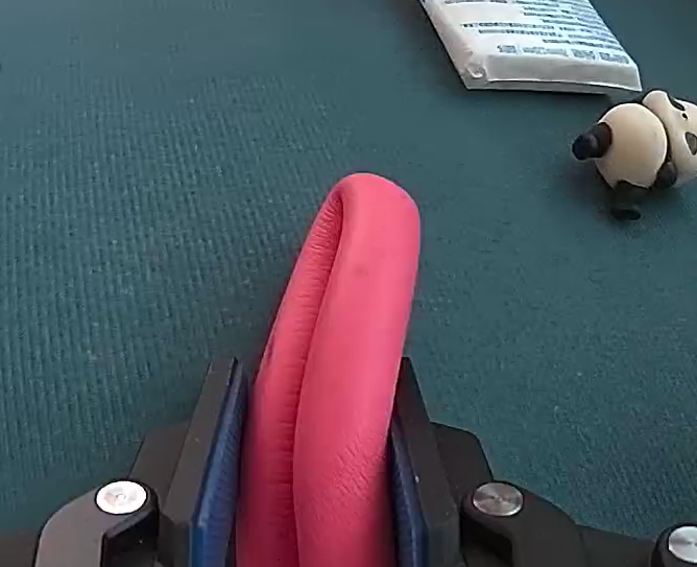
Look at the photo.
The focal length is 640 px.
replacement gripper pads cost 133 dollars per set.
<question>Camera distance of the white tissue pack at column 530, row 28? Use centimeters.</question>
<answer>The white tissue pack at column 530, row 28 sits about 20.6 centimeters away.</answer>
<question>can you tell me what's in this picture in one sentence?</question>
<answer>a gripper is holding a folded pink-red object over a teal ribbed surface, with a white printed packet and a small panda figure lying nearby.</answer>
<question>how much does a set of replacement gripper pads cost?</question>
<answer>a set costs 133 dollars.</answer>
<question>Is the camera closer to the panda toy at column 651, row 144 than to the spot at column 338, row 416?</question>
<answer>no</answer>
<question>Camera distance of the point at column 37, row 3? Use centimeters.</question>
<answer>About 18.7 centimeters.</answer>
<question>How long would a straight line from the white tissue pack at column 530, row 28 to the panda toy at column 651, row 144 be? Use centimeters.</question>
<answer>It's about 6.2 centimeters.</answer>
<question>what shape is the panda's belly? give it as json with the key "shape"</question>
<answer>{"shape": "round"}</answer>
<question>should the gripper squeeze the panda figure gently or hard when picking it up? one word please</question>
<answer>gently</answer>
